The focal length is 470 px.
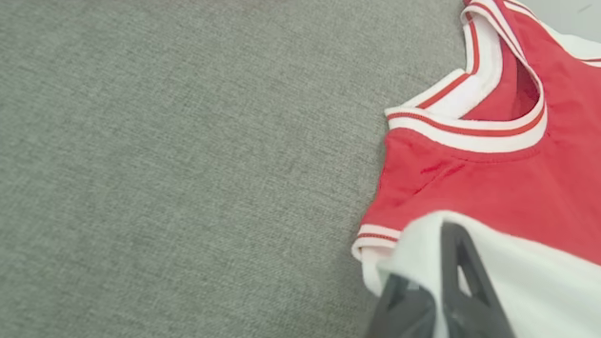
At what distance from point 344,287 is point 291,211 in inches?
1.39

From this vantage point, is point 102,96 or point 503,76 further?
point 503,76

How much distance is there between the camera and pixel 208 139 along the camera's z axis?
192 millimetres

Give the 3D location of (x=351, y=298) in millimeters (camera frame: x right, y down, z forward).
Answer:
(18, 47, 163)

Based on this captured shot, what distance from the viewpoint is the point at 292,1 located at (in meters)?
0.264

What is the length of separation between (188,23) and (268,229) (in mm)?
108

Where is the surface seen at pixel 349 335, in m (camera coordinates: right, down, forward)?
(0.016, 0.057, 0.155)

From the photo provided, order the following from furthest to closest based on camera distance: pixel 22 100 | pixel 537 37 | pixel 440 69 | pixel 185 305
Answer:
pixel 537 37
pixel 440 69
pixel 22 100
pixel 185 305

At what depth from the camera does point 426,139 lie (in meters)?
0.211

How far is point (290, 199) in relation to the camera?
183 mm

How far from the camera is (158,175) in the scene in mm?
178

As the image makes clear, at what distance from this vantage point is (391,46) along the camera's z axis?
26.6 centimetres

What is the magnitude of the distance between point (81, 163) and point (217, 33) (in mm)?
88

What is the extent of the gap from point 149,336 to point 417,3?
0.879 feet

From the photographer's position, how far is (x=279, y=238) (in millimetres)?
173

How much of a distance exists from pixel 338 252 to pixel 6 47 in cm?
14.1

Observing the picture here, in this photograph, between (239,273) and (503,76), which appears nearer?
(239,273)

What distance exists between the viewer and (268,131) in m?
0.201

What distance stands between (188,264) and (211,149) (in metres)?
0.048

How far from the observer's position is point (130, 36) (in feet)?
0.707

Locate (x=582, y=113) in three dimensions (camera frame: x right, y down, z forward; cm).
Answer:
(18.1, -3.9, 27.2)

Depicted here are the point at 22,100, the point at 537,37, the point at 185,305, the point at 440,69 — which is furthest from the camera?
the point at 537,37

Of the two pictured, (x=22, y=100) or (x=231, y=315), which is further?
(x=22, y=100)
